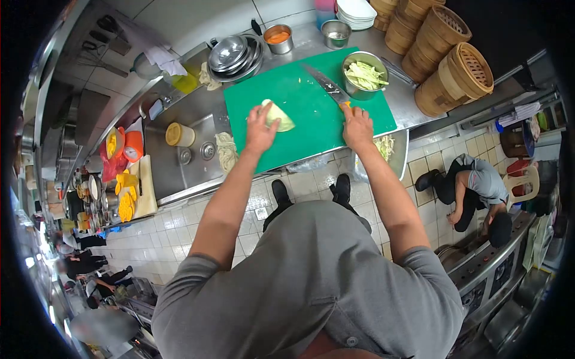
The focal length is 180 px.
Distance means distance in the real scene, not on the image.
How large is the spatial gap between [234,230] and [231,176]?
0.152m

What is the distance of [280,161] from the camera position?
2.105ft

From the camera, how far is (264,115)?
53.8 centimetres

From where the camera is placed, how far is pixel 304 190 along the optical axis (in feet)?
4.931

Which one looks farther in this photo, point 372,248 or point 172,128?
point 172,128

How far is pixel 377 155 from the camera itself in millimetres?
463

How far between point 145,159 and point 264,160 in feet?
2.318

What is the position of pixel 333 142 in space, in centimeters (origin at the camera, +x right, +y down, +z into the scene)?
(14.0, -11.2, 61.7)

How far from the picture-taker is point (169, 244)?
1.804 m

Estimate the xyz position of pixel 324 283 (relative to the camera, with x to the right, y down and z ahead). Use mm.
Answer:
(40, 139, 203)

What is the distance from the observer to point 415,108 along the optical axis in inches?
22.98

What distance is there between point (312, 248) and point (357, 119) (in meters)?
0.410

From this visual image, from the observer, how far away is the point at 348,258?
257 millimetres

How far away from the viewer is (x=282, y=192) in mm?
1501

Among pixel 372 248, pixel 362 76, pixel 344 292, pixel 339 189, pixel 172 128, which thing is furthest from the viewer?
pixel 339 189

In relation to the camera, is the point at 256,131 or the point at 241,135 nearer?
the point at 256,131

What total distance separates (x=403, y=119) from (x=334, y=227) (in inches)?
21.13

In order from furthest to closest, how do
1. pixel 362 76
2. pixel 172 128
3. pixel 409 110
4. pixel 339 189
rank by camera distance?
1. pixel 339 189
2. pixel 172 128
3. pixel 409 110
4. pixel 362 76

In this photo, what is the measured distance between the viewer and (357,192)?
1.440 m

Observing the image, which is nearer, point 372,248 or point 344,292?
point 344,292

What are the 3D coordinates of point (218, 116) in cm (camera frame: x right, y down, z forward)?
(-32.1, -24.9, 71.7)

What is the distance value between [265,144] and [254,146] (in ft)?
0.110

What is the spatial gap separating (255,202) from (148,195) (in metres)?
0.934
